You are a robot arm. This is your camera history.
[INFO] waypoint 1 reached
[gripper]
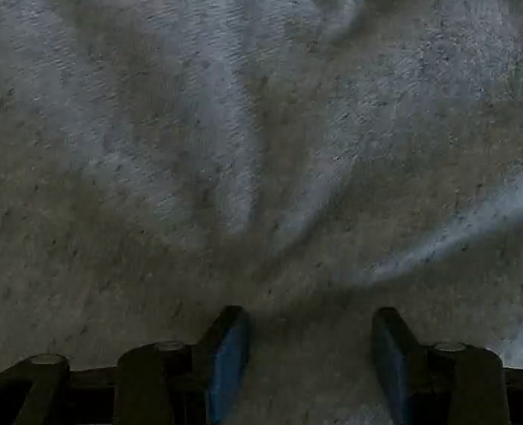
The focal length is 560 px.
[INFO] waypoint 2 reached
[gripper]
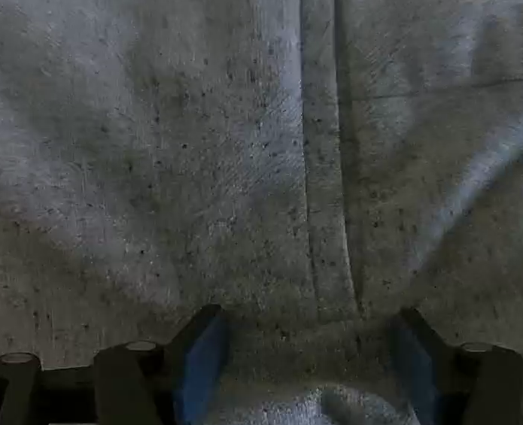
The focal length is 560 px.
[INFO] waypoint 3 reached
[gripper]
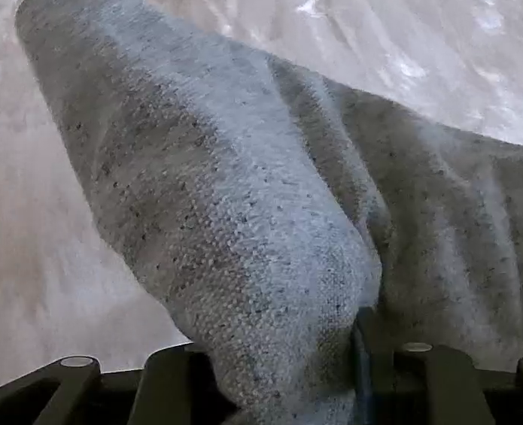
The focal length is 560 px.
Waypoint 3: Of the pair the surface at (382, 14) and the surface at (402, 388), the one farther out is the surface at (382, 14).
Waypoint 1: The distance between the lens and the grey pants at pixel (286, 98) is 0.139 m.
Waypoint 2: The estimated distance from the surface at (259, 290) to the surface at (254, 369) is 0.022 m.
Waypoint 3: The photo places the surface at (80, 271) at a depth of 0.255 m.
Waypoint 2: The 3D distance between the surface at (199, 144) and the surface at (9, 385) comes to 0.098 m.
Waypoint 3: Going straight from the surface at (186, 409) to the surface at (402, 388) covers 0.039 m.
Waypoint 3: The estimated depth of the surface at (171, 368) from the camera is 0.095 m.
